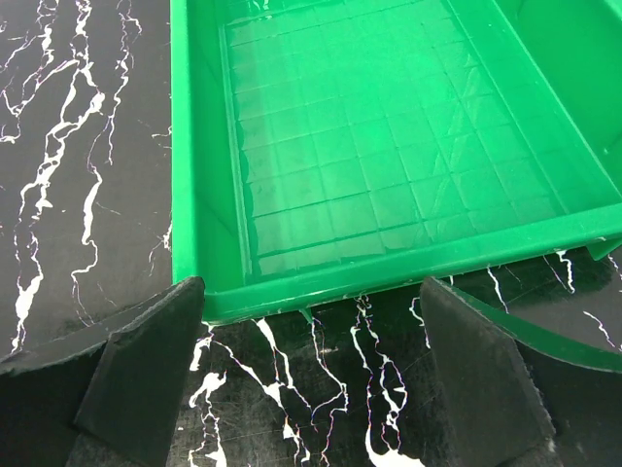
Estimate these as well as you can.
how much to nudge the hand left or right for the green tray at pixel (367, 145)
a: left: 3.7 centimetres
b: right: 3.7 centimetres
b
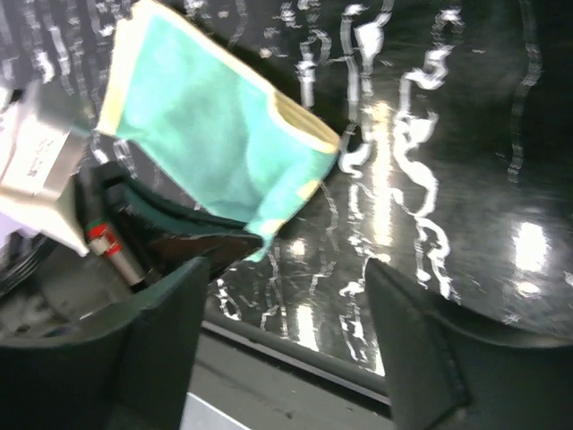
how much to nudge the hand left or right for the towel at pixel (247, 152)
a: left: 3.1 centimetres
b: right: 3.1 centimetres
a
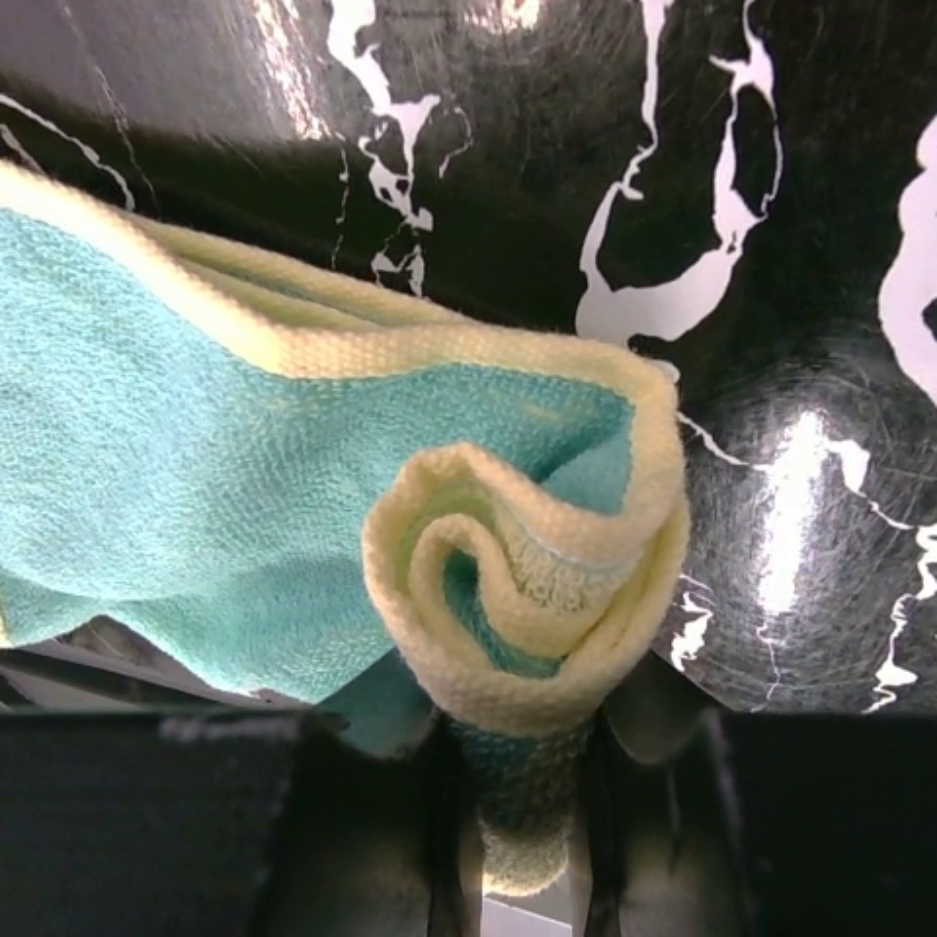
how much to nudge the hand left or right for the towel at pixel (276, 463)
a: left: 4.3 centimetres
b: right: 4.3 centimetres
a
